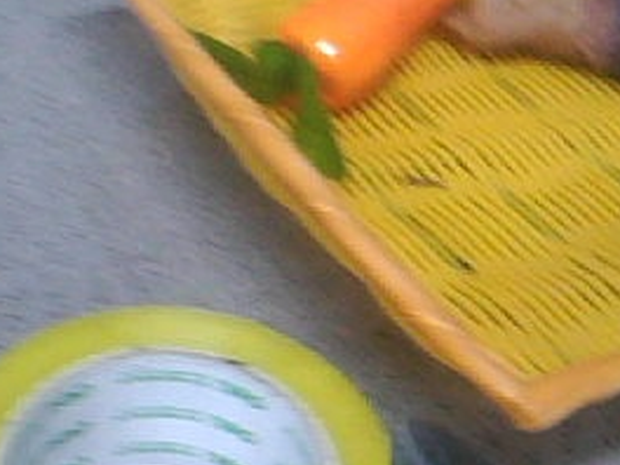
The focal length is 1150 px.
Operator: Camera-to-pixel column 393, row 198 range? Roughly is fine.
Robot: 417 mm
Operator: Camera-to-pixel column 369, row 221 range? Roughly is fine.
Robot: 404 mm
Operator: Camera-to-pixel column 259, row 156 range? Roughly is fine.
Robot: 346 mm
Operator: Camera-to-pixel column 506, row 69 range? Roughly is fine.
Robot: 496 mm
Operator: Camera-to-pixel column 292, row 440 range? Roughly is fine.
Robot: 294 mm
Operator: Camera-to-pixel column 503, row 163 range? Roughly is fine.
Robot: 444 mm
